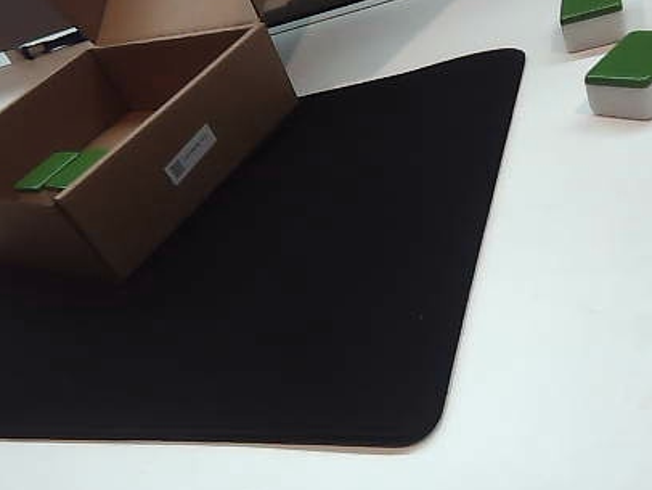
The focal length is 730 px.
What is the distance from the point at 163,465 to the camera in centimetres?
29.2

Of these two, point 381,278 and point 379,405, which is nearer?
point 379,405

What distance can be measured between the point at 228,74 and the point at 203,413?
232 millimetres

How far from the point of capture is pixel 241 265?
1.245 feet

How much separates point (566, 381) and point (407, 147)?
0.195 meters

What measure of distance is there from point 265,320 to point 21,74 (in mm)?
717

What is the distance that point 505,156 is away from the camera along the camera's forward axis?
0.366 meters

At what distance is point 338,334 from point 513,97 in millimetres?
183

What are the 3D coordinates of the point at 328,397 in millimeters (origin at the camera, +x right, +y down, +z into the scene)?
(1, 59, 283)

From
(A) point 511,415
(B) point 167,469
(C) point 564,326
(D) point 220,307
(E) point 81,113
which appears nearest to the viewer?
(A) point 511,415

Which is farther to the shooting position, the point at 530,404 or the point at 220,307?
the point at 220,307

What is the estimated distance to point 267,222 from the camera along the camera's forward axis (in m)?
0.404

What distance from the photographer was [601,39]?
0.411 m

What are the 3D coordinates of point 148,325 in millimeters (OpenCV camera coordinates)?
(-90, 41, 371)

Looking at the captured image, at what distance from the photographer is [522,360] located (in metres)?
0.261

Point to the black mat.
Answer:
(285,269)

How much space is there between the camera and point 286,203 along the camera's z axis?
1.348 ft

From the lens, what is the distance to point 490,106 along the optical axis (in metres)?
0.406
